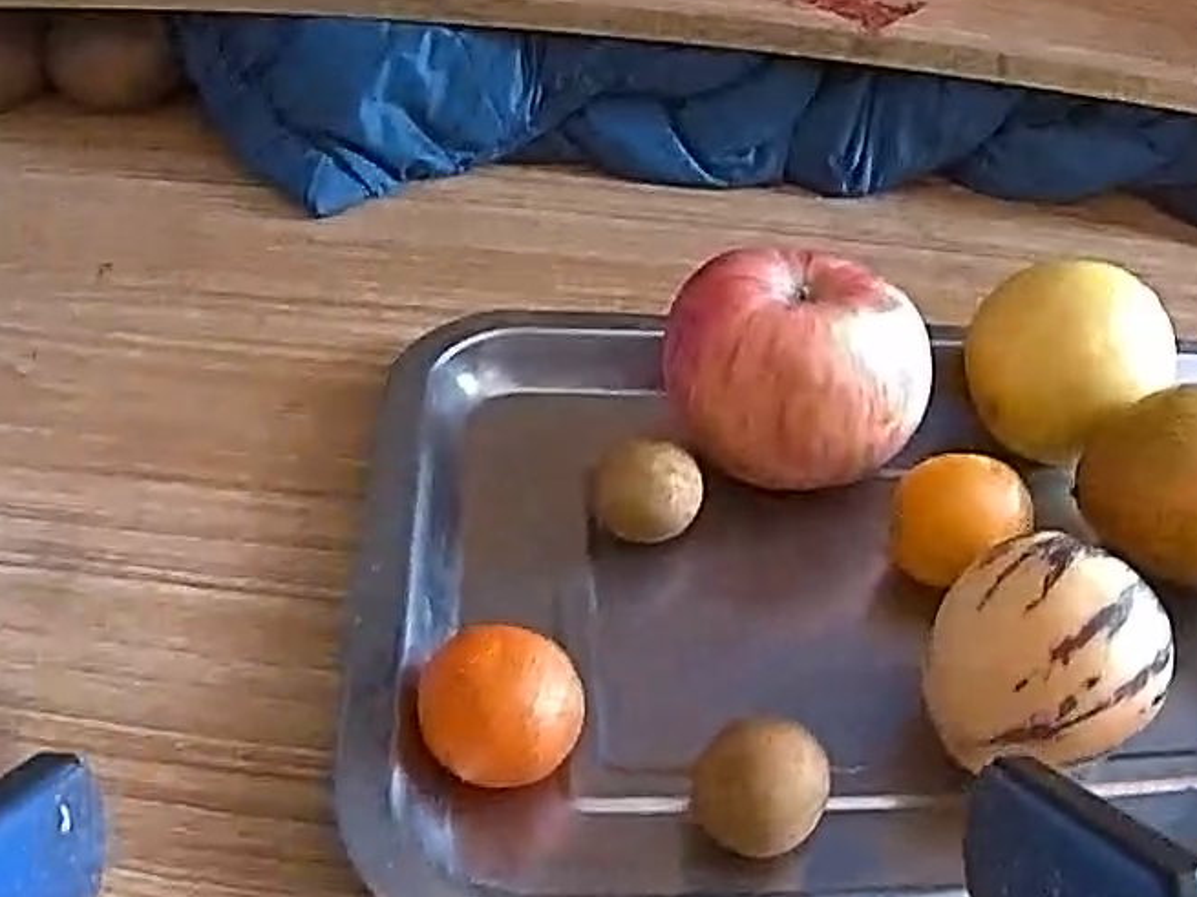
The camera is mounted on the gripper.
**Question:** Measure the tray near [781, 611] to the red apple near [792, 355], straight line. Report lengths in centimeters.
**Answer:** About 6.1 centimeters.

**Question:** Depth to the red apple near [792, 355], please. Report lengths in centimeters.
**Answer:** About 31.7 centimeters.

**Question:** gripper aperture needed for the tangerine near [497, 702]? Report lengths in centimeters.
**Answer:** About 3.4 centimeters.

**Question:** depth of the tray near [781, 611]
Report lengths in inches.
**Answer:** About 12.5 inches.

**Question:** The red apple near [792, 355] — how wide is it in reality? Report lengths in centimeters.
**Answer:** About 6.7 centimeters.

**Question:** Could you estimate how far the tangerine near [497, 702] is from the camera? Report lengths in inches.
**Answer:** About 10.3 inches.

